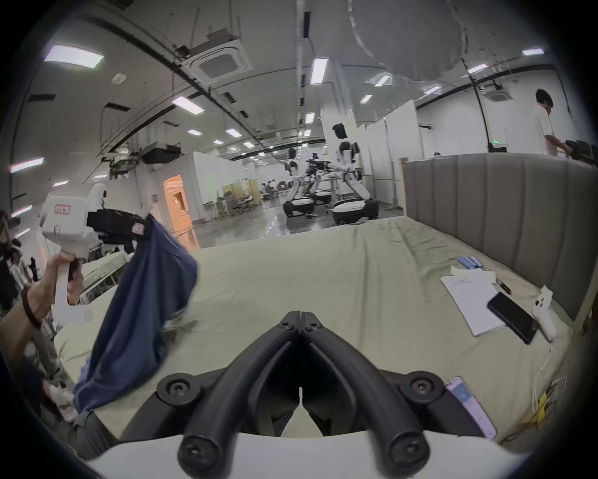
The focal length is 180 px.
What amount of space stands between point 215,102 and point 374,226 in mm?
5567

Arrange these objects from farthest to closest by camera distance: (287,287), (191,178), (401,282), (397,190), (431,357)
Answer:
(191,178) > (397,190) > (287,287) > (401,282) > (431,357)

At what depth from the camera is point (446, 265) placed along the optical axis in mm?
427

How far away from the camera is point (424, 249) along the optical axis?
55.7 cm

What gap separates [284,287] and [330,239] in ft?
1.381

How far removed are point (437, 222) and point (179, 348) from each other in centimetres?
108.9

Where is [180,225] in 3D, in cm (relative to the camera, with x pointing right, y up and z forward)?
(-550.7, 64.8, 702.9)

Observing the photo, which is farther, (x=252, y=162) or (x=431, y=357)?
(x=252, y=162)

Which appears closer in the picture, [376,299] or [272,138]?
[376,299]

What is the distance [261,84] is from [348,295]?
7.897 meters

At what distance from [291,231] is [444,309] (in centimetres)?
281.0

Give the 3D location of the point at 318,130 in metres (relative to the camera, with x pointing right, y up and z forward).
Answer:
(0.939, 5.266, 7.484)

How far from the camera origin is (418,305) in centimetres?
33.2

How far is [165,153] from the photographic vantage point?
518.4 centimetres

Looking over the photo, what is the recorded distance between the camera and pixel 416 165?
0.771 m

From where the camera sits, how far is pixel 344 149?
7.197 ft

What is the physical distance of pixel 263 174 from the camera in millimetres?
7869

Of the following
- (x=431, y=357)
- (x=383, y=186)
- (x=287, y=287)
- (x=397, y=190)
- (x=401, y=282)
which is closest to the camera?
(x=431, y=357)

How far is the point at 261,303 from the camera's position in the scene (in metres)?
0.476

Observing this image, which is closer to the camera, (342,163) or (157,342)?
(157,342)

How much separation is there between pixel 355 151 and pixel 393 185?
1303mm

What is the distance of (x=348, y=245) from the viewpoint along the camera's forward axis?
76.1 cm

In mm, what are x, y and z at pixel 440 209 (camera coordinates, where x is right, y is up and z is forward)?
(657, 141, 645)
